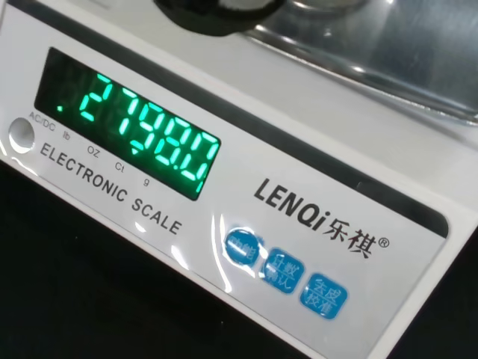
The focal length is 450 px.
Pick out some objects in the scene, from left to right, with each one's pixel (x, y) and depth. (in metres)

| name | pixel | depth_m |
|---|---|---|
| white electronic scale | [326, 213] | 0.149 |
| silver metal tray | [423, 54] | 0.135 |

